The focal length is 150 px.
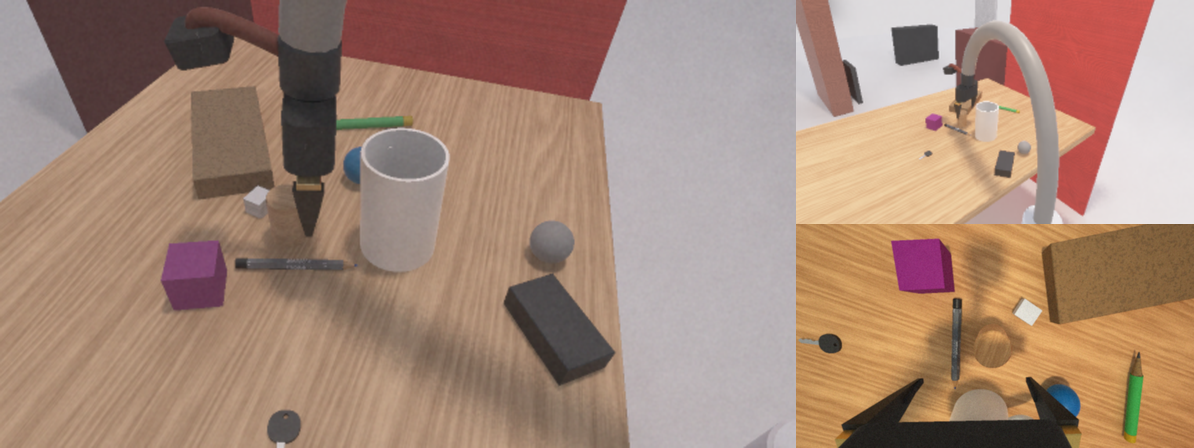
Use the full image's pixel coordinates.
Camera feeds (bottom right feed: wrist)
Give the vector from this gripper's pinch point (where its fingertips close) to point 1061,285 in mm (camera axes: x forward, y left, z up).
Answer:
(21, -87, 91)

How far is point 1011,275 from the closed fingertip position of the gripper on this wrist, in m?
0.125

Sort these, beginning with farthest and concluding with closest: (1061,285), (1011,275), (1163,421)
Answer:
(1163,421) > (1011,275) > (1061,285)

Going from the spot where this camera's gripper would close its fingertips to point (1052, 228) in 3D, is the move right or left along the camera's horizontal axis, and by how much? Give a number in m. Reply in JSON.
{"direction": "right", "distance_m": 0.083}

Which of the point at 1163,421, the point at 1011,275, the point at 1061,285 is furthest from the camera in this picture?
the point at 1163,421

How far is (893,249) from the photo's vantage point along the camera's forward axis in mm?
136

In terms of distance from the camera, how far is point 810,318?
18.6cm

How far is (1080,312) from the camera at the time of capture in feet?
0.541

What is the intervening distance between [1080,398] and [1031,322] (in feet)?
0.449

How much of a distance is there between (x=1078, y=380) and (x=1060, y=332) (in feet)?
0.243

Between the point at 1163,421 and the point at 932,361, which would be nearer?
the point at 932,361

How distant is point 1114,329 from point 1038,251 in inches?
5.45

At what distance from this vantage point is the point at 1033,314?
0.173m

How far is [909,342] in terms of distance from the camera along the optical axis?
195 mm

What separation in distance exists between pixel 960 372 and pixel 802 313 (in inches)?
7.89

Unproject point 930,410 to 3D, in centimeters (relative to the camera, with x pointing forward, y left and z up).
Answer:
(21.5, 8.9, -10.3)

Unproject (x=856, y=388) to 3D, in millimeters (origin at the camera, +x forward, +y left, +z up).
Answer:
(205, 184, -70)

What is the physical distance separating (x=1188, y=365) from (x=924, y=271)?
35.2cm

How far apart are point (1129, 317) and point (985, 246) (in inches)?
7.87

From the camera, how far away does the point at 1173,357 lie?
0.209m

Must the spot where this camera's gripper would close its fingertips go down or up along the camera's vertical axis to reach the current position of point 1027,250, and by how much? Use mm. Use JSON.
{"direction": "up", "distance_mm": 138}

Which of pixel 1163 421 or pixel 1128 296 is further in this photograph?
pixel 1163 421

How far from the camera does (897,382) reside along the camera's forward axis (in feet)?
0.673

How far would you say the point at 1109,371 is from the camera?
211mm

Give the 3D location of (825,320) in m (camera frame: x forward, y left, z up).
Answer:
(0.187, 0.205, 0.019)

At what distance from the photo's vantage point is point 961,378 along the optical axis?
20.7cm
